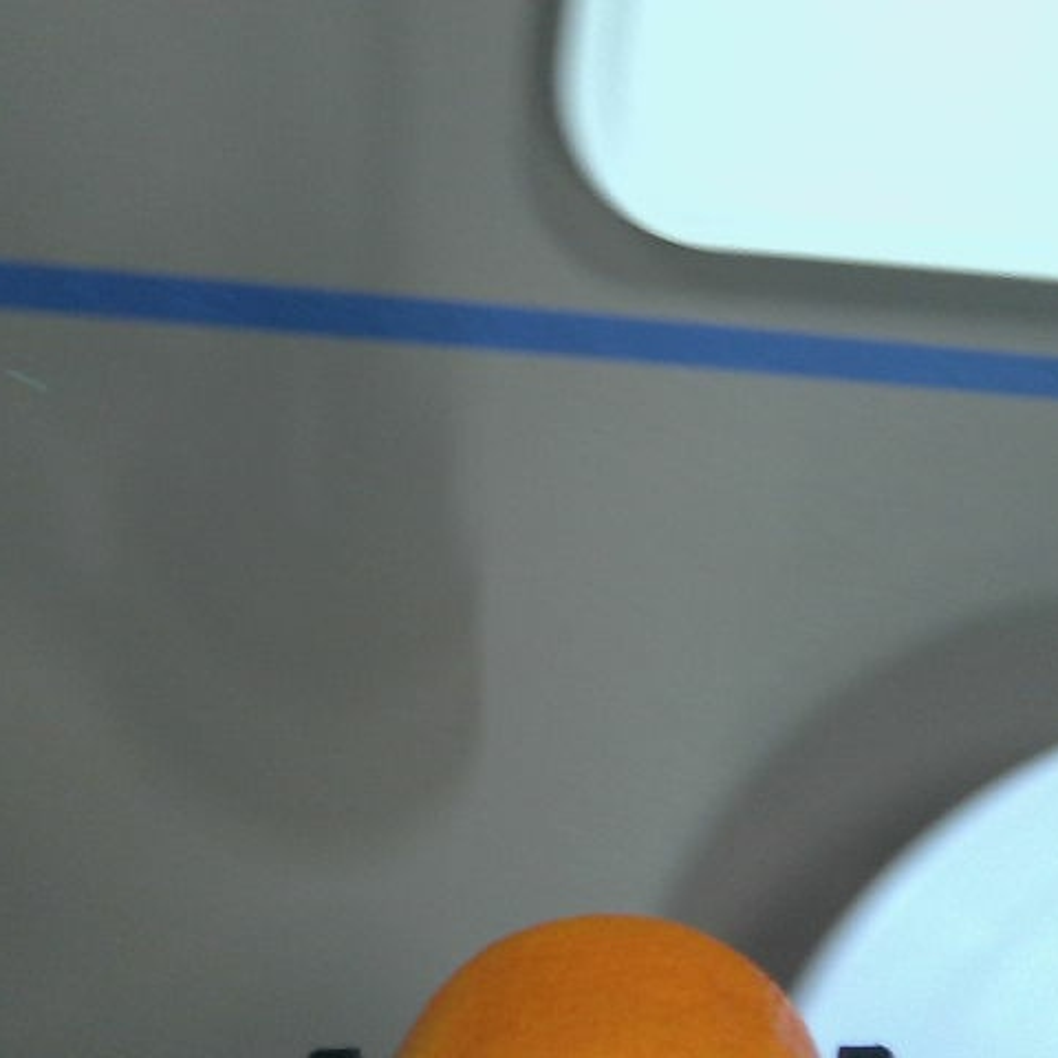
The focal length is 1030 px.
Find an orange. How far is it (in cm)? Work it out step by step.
Position in the image: (594, 986)
Endpoints: (444, 986), (776, 986)
Size in the image = 776 - 444 = 332 px
Actual size ≈ 4.8 cm
Distance = focal length · actual size / size in the image = 1030 · 4.8 / 332 = 14.9 cm
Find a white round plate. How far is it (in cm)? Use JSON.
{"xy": [1054, 924], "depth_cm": 24.7}
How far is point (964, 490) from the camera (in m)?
0.244
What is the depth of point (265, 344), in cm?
21.8
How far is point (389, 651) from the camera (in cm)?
23.0
